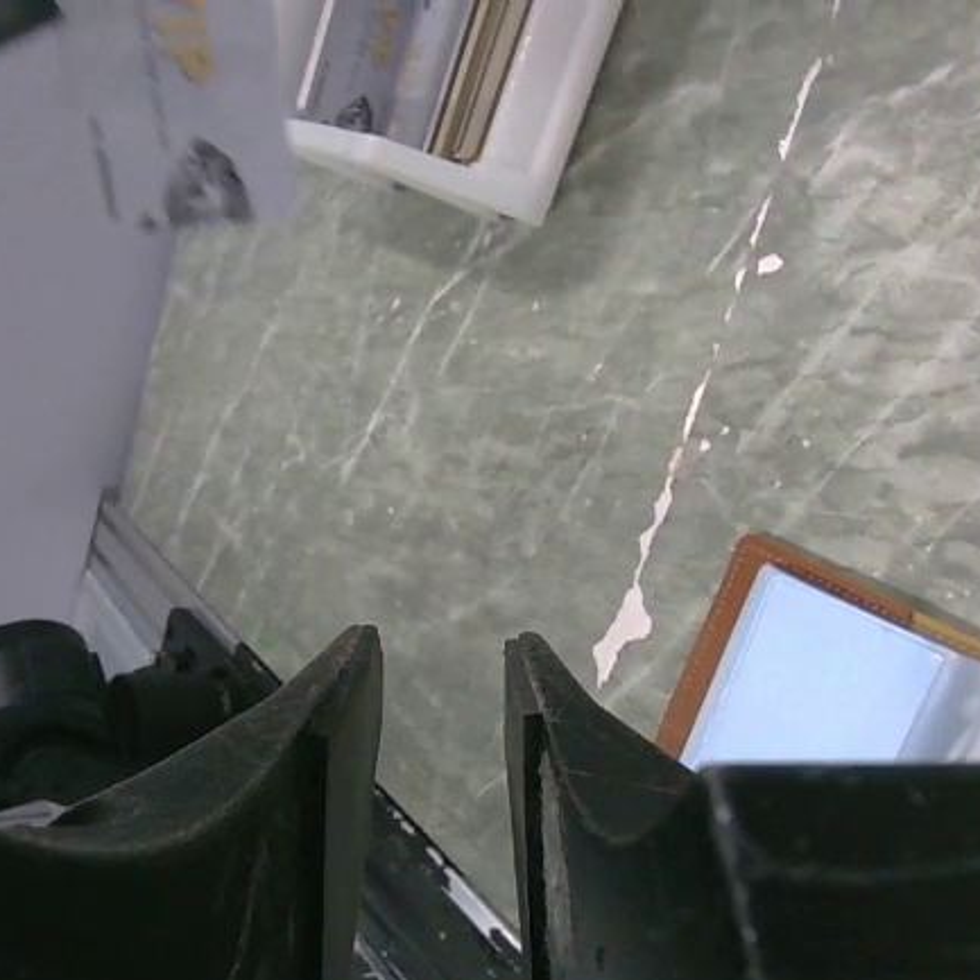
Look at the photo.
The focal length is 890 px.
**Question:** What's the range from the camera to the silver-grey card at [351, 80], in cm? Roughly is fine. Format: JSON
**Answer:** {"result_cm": 42}

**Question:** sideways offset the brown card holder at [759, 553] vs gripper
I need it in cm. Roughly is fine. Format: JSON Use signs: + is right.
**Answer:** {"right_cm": 9}

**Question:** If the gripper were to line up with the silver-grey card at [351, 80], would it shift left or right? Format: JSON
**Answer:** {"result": "left"}

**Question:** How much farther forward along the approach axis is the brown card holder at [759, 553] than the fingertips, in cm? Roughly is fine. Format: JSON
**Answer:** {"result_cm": 9}

